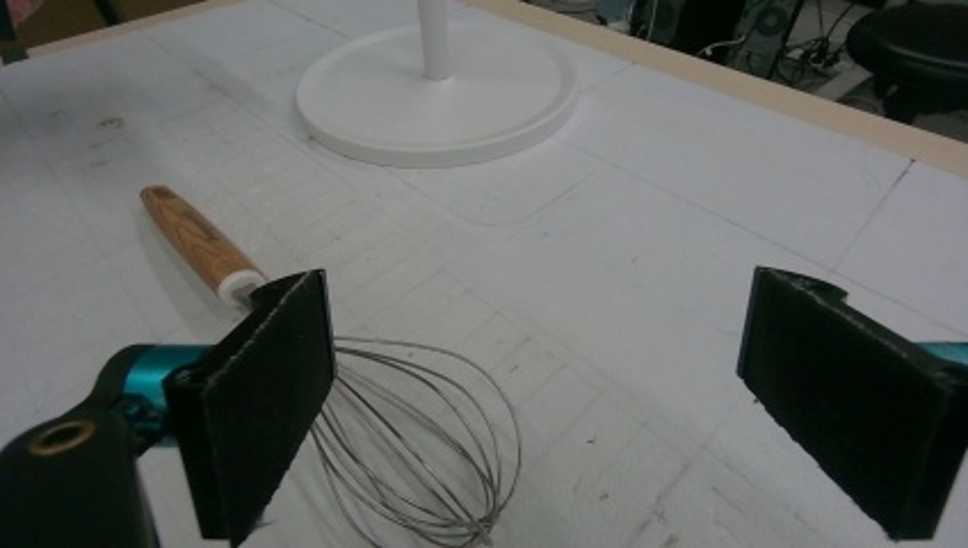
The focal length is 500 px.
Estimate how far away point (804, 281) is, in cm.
8.4
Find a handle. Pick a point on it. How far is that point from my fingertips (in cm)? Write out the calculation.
Where the fingertips would meet: pixel (522, 302), depth ≈ 11.2 cm
Handle: pixel (229, 275), depth ≈ 21.1 cm
Forward = object depth − fingertip depth = 21.1 − 11.2 = 9.9 cm
Right of the fingertips ≈ -11.7 cm
Down from the fingertips ≈ -0.6 cm
Straight-line distance = √(forward² + right² + down²) = √(9.9² + (-11.7)² + (-0.6)²) = 15.3 cm
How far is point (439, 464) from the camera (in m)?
0.176
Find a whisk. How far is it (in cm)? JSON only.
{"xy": [418, 453], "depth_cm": 18.0}
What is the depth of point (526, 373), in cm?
20.2
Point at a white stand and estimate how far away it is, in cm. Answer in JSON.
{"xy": [400, 113], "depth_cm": 33.3}
